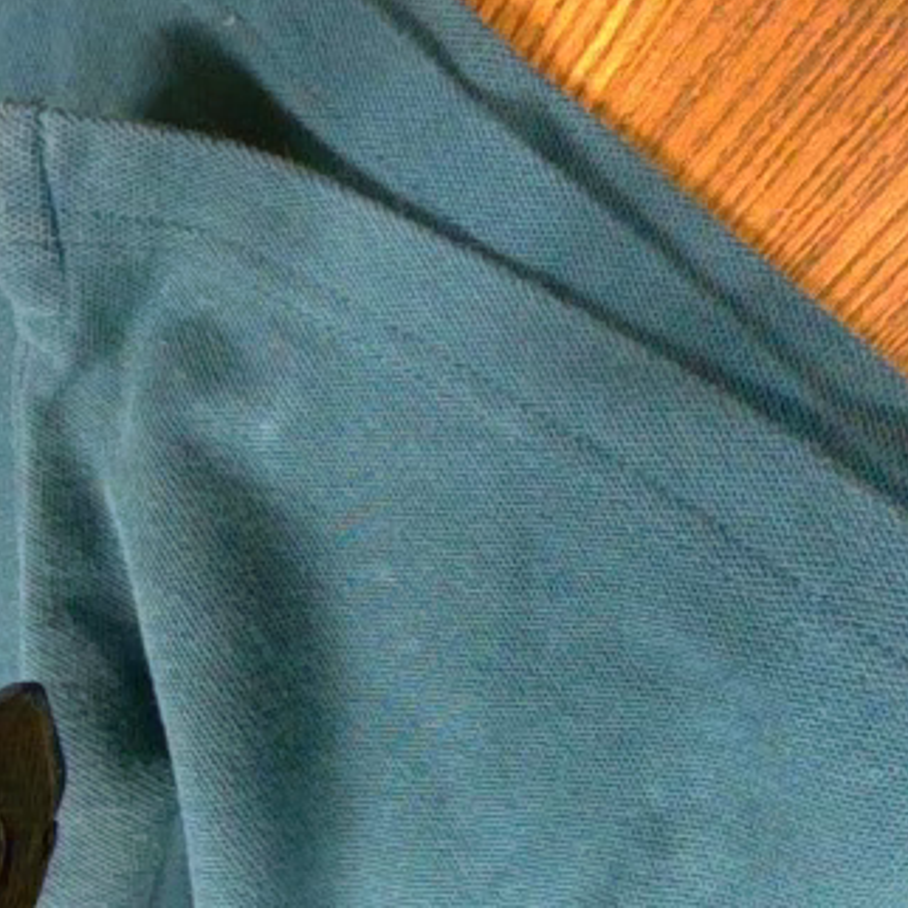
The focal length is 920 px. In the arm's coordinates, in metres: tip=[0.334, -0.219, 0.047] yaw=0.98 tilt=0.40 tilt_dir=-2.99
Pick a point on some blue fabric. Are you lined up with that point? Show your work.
Blue fabric: pixel (500, 568)
Spot straight below the gripper: (616, 567)
Error right in the picture ≈ -0.018 m
Error up in the picture ≈ -0.001 m
Picture right, in the arm's axes = (cos(yaw), sin(yaw)) = (cos(0.98), sin(0.98)) = (0.557, 0.830)
Picture up, in the arm's axes = (-sin(yaw), cos(yaw)) = (-0.830, 0.557)
Move = error right × picture right + error up × picture up = -0.018 × (0.557, 0.830) + (-0.001) × (-0.830, 0.557) = (-0.009, -0.015) m
New position = tip + move = (0.334, -0.219) + (-0.009, -0.015) = (0.325, -0.234) m
Length of the move = √((-0.009)² + (-0.015)²) = 0.017 m
Lined up (within 0.02 m)? 0.017 < 0.02, so yes
